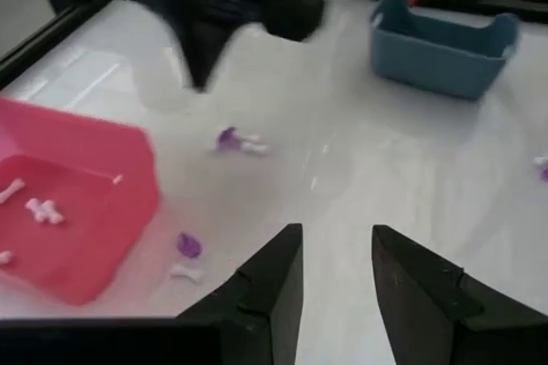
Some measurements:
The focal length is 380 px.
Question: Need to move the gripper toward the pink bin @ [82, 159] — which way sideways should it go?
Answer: left

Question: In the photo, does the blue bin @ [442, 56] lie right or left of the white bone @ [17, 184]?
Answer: right

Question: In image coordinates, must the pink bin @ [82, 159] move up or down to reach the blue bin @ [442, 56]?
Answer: up

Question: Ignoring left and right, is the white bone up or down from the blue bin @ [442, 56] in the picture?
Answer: down

